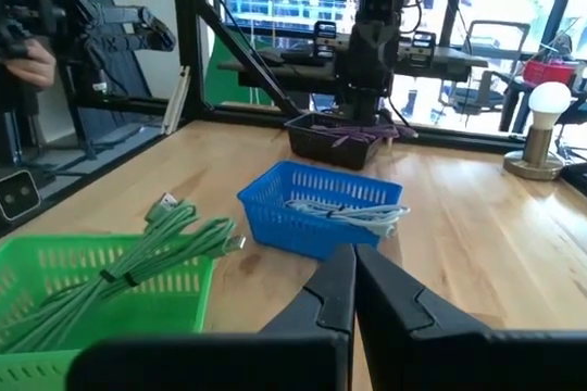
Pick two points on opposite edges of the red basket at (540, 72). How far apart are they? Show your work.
Actual span ≈ 31.8 cm
Opposite edges: (523, 72), (573, 72)
Span in pixels = 573 − 523 = 50 px
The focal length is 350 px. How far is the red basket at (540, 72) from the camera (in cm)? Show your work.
Distance from the camera = focal length × actual span ÷ span in pixels = 350 × 31.8 ÷ 50 = 222.6 cm
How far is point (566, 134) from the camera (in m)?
3.451
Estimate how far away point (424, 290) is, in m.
0.073
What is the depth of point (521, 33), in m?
2.874
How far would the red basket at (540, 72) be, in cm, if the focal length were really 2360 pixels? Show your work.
Distance from the camera = focal length × actual span ÷ span in pixels = 2360 × 31.8 ÷ 50 = 1501.0 cm
